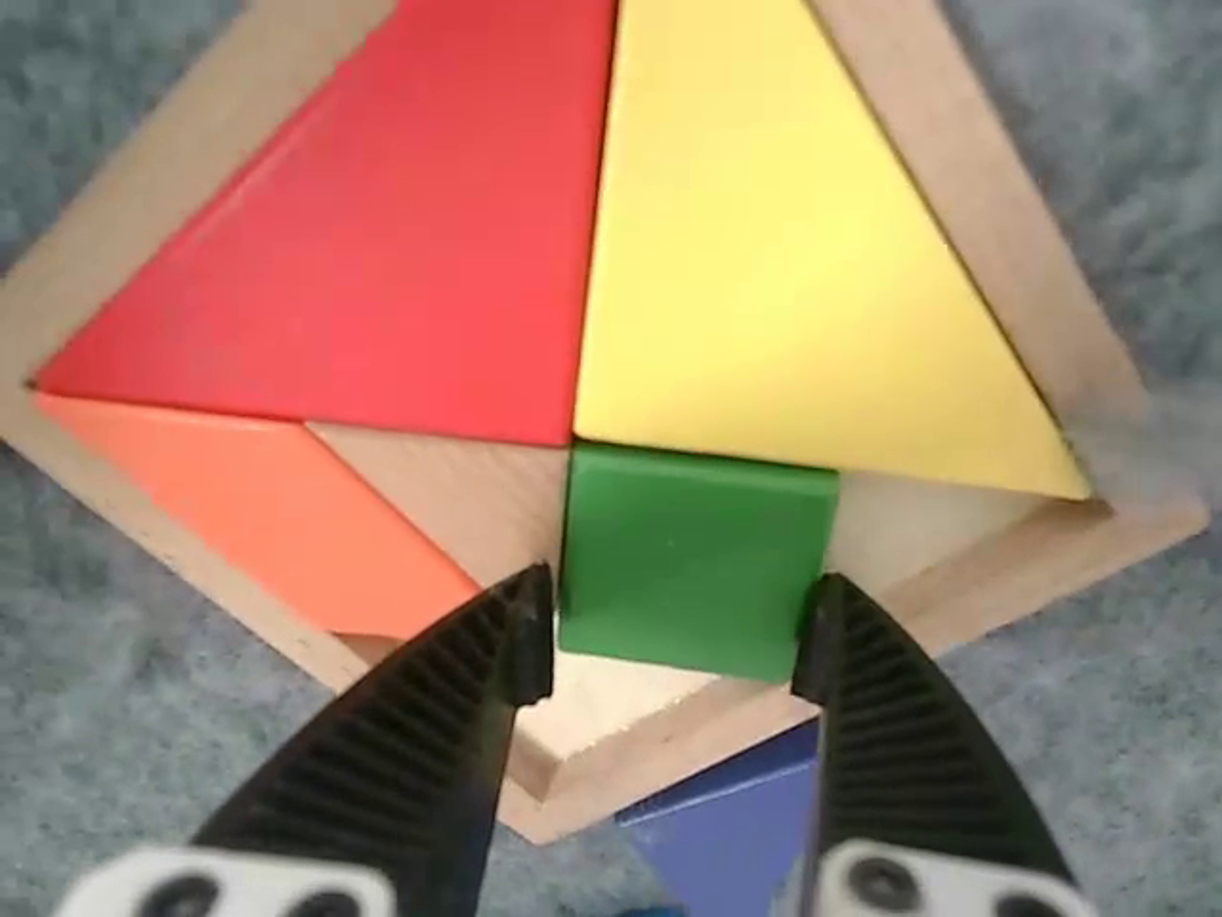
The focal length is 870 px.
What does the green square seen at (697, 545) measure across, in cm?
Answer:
Around 3.5cm, I'd say.
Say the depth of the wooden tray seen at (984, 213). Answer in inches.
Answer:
Close to 3.9in.
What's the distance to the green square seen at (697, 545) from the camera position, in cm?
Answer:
Somewhere near 11.8cm.
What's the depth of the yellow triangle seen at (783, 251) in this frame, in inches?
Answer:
About 4.0in.
